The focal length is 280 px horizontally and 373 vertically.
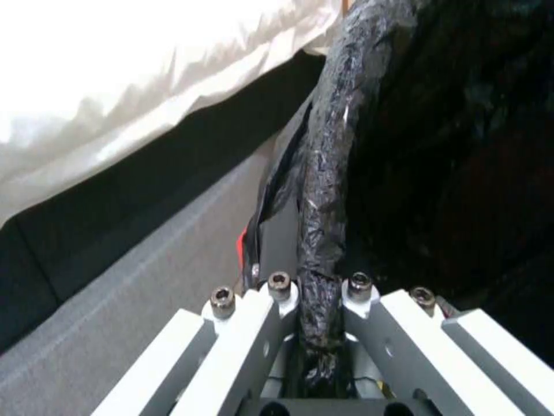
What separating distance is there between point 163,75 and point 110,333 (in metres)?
0.257

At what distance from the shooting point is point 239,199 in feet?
1.884

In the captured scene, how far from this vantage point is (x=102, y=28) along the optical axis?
0.275m

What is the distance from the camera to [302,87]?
2.246 ft

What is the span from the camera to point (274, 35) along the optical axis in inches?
19.40

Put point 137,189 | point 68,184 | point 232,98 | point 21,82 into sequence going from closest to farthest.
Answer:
point 21,82 < point 68,184 < point 137,189 < point 232,98

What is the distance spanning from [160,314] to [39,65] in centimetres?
28.4

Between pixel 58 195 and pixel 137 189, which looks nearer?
pixel 58 195

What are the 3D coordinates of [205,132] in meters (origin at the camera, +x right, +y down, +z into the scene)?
(-0.120, -0.096, 0.465)

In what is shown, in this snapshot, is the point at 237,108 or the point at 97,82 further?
the point at 237,108

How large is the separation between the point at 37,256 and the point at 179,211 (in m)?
0.185

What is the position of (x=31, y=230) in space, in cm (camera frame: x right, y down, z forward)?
(-26.8, 1.7, 30.3)

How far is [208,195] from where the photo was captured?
50.2 centimetres

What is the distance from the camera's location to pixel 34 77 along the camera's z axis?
0.236 m

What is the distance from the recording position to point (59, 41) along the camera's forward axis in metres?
0.250

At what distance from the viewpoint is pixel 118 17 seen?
0.287m

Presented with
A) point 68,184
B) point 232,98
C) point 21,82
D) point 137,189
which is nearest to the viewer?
point 21,82

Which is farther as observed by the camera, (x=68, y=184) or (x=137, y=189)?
(x=137, y=189)

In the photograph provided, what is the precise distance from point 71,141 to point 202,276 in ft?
0.895

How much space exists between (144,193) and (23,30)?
0.626 ft

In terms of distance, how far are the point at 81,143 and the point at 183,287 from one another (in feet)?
0.774

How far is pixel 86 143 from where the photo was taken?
0.282 m

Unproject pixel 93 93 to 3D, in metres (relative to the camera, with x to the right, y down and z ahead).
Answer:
(-0.180, -0.085, 0.273)
